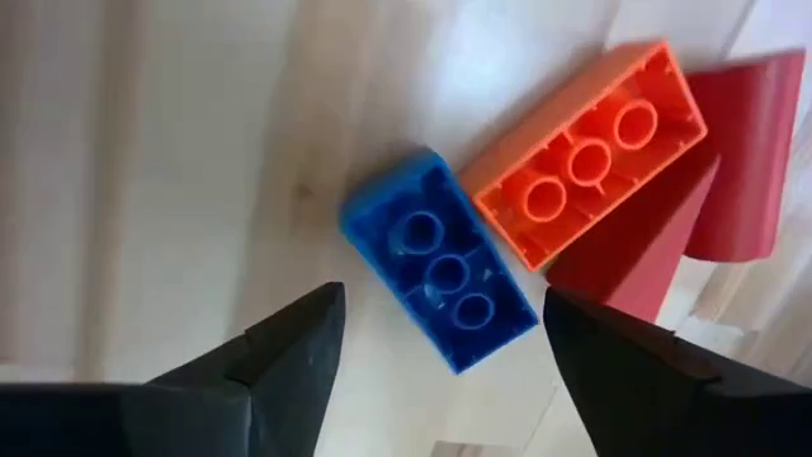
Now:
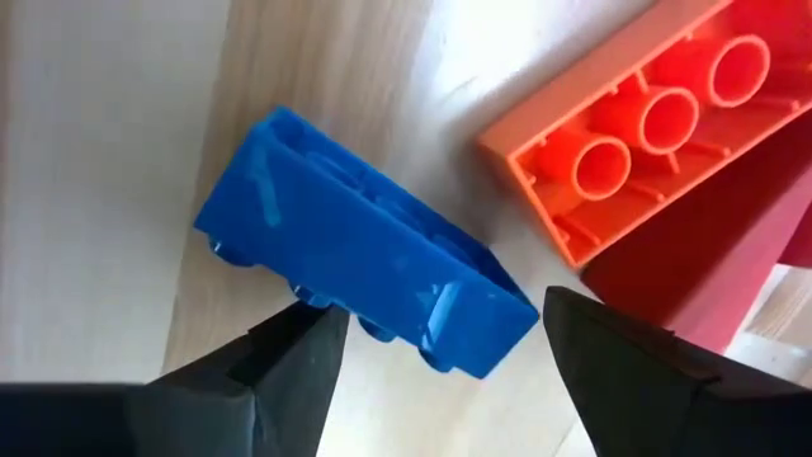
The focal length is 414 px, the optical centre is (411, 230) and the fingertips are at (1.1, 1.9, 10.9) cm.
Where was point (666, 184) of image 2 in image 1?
[595, 206]
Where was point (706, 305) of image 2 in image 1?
[634, 289]
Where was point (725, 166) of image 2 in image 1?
[636, 191]
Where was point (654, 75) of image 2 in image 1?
[578, 129]
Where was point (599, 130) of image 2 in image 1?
[539, 173]
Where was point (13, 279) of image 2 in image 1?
[120, 280]
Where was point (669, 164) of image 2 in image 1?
[598, 190]
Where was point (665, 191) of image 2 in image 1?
[594, 211]
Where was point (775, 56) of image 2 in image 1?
[663, 112]
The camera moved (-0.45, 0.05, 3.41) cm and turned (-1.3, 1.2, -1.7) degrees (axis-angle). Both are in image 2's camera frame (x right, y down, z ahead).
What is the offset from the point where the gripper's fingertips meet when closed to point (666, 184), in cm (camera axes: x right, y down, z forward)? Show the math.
In image 1: (595, 206)
Lens distortion: small
Without the rotation = (595, 206) rotated by (1.3, -1.2, 1.7) degrees = (586, 202)
Parallax in x = 586 − 666 = -80 px
Pixels from centre = 586 − 411 = 175 px
Depth = (focal length × move right − pixels from centre × move ahead) / parallax = (414 × (-0.45) − 175 × 3.41) / (-80) = (-186.3 − 596.75) / (-80) = -783.05 / (-80) = 9.8 cm
Right of the camera = (x − centre x) × depth / focal length = (666 − 411) × 9.8 / 414 = 6.0 cm
Down from the camera = (y − centre y) × depth / focal length = (184 − 230) × 9.8 / 414 = -1.1 cm
From the fingertips = (right, down, depth) − fingertips = (6.0, -1.1, 9.8) − (1.1, 1.9, 10.9) = (4.9, -3.0, -1.1) cm
If I closed now, would that point be between the fingertips? no
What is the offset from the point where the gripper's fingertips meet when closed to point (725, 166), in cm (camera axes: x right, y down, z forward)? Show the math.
In image 1: (636, 191)
Lens distortion: small
Without the rotation = (636, 191) rotated by (1.3, -1.2, 1.7) degrees = (627, 189)
Parallax in x = 627 − 725 = -98 px
Pixels from centre = 627 − 411 = 216 px
Depth = (focal length × move right − pixels from centre × move ahead) / parallax = (414 × (-0.45) − 216 × 3.41) / (-98) = (-186.3 − 736.56) / (-98) = -922.86 / (-98) = 9.4 cm
Right of the camera = (x − centre x) × depth / focal length = (725 − 411) × 9.4 / 414 = 7.1 cm
Down from the camera = (y − centre y) × depth / focal length = (166 − 230) × 9.4 / 414 = -1.5 cm
From the fingertips = (right, down, depth) − fingertips = (7.1, -1.5, 9.4) − (1.1, 1.9, 10.9) = (6.0, -3.4, -1.5) cm
If I closed now, would that point be between the fingertips? no
